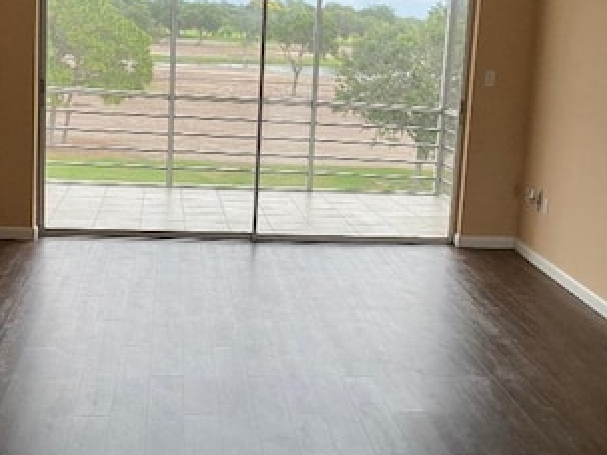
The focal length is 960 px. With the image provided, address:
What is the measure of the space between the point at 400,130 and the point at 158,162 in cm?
202

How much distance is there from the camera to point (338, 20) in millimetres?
7646

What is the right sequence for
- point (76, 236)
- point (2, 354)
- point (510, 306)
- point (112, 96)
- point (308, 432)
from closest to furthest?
point (308, 432) → point (2, 354) → point (510, 306) → point (76, 236) → point (112, 96)

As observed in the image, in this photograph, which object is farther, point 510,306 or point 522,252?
point 522,252

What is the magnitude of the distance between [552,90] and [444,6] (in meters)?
1.77

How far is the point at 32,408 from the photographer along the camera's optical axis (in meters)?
3.67

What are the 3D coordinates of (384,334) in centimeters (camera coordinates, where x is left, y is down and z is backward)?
(-40, 53, -478)

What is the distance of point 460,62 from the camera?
24.8 ft

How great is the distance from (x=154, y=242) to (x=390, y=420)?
122 inches

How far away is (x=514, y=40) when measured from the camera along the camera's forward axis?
6534 mm

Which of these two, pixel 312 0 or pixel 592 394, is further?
pixel 312 0

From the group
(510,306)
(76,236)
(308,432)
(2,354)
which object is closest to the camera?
(308,432)

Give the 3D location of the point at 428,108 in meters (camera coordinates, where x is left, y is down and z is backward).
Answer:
(-1.00, -0.95, -7.62)

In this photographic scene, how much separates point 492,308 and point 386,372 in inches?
51.5

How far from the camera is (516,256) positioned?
6.69m

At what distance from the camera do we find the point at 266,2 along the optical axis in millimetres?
6402

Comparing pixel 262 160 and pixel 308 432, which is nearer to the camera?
pixel 308 432

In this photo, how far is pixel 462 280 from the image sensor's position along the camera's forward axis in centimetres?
593

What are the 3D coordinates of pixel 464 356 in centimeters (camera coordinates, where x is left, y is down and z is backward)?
(-76, 60, -453)

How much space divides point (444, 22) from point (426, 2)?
0.22 m

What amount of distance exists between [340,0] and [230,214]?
1.91m

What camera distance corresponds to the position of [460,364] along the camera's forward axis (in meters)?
4.42

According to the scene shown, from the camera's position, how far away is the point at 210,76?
7491 millimetres
